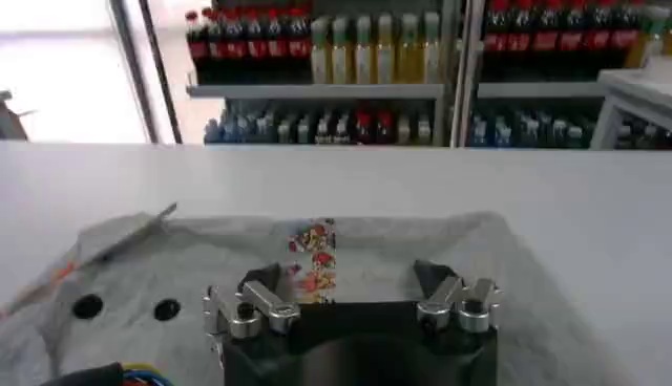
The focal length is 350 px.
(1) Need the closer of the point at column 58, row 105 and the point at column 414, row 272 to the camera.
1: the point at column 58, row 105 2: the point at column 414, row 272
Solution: 2
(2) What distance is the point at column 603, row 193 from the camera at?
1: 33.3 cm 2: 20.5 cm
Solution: 1
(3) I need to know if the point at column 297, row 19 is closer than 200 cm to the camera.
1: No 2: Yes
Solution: 2
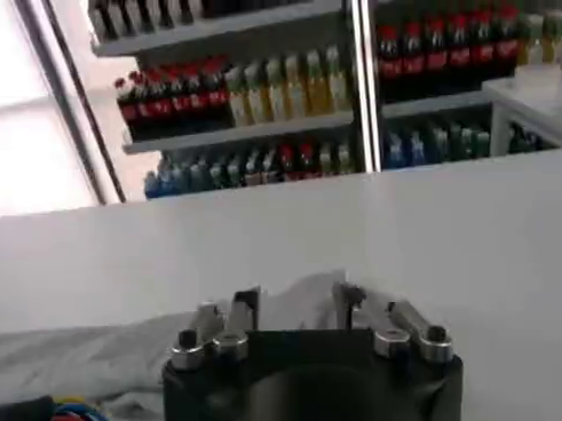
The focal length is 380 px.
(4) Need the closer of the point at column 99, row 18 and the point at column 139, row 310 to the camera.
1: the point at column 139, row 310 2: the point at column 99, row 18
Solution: 1
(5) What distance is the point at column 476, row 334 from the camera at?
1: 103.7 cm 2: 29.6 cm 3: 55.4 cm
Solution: 2
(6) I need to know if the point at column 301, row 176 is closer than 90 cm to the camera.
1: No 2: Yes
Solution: 1
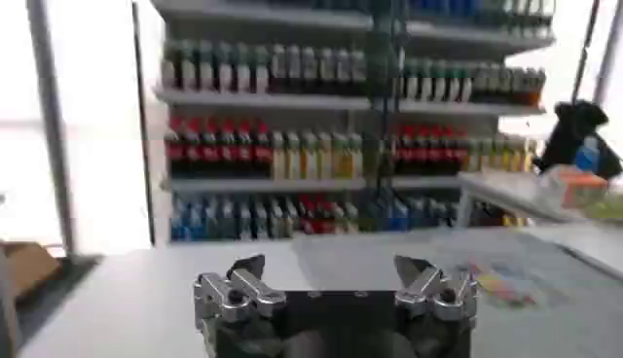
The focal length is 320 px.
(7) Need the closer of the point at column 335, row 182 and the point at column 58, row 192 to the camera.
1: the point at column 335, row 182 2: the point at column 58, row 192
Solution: 1
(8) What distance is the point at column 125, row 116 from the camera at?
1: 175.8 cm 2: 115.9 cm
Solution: 1
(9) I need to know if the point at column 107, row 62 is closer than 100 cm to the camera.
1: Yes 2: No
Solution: 2
